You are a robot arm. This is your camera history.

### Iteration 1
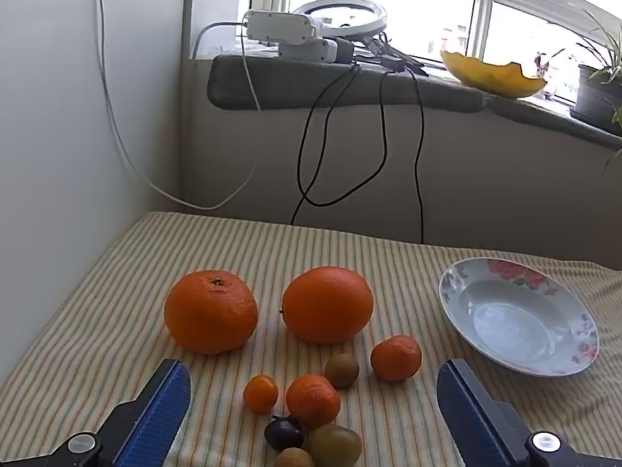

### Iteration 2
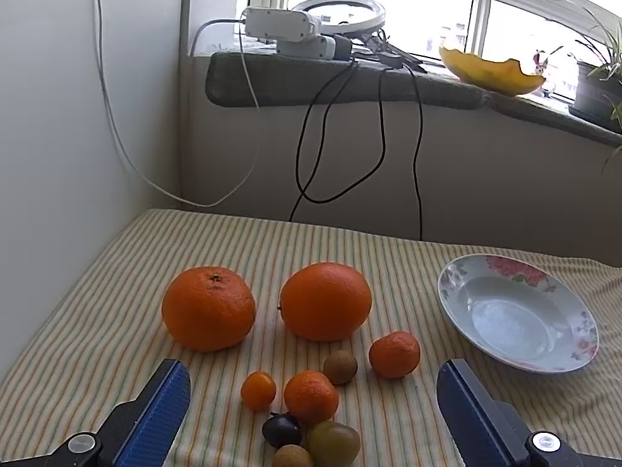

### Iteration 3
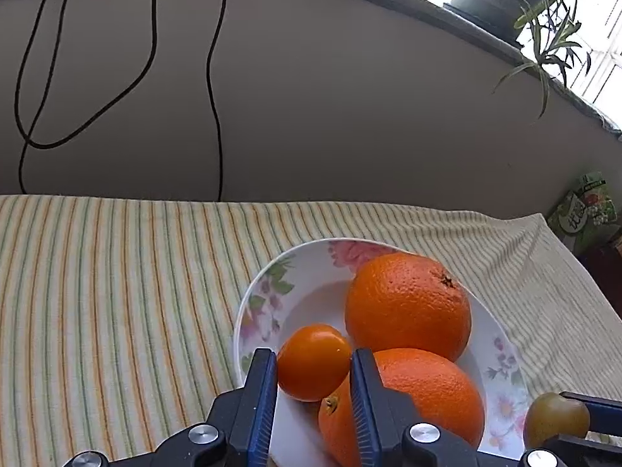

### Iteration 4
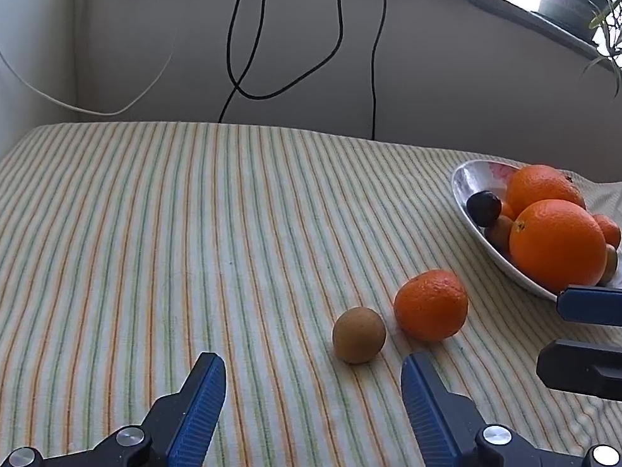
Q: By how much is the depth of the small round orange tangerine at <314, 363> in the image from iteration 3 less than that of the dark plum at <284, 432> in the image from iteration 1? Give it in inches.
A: 4.3
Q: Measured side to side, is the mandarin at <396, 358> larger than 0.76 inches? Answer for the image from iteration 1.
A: yep
